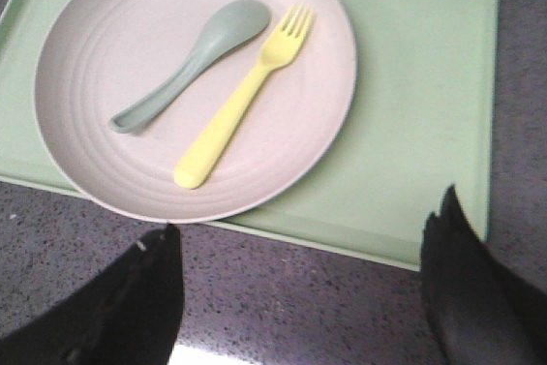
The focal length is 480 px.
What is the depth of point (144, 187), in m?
0.320
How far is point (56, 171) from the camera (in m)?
0.342
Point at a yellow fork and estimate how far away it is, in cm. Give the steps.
Pixel: (281, 48)
Endpoints: (182, 185), (309, 8)
Span in pixels = √((309 - 182)² + (185 - 8)²) = 218 px
Actual span ≈ 16.2 cm
Depth = focal length · actual span / span in pixels = 480 · 16.2 / 218 = 35.7 cm
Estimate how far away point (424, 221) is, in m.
0.307
